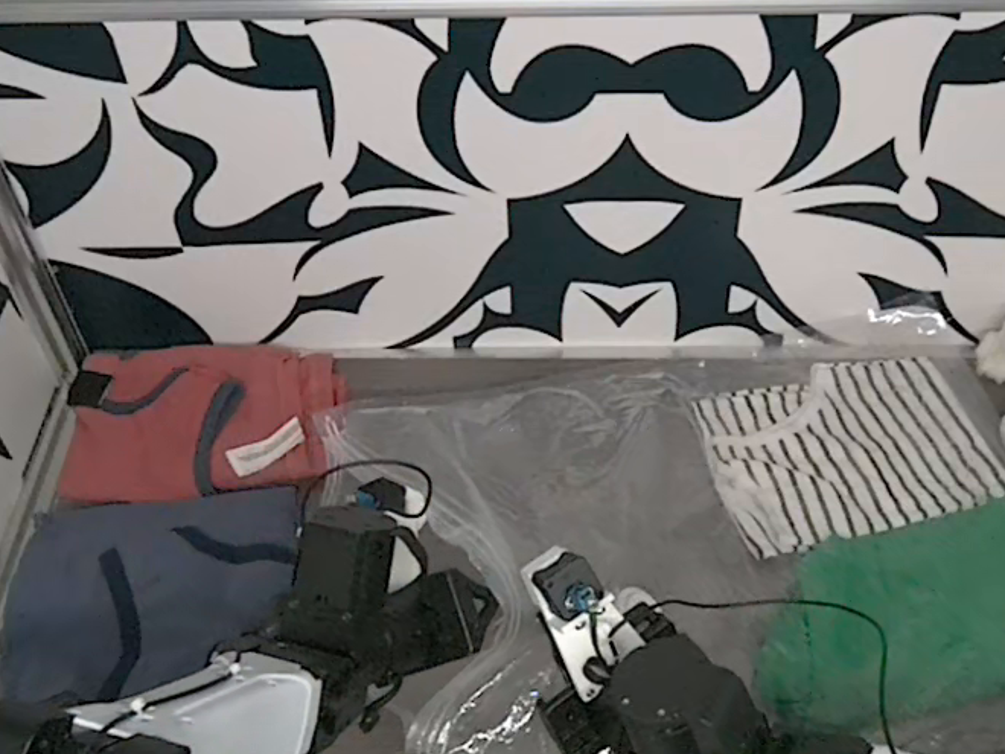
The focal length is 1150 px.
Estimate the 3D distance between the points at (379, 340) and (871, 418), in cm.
52.3
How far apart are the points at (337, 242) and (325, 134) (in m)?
0.127
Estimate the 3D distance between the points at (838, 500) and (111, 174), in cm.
75.0
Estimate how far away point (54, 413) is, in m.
1.241
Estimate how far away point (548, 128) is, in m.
1.057
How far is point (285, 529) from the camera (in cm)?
105.3
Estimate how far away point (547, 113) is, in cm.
104.8
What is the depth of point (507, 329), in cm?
124.1
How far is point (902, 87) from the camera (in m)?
1.037
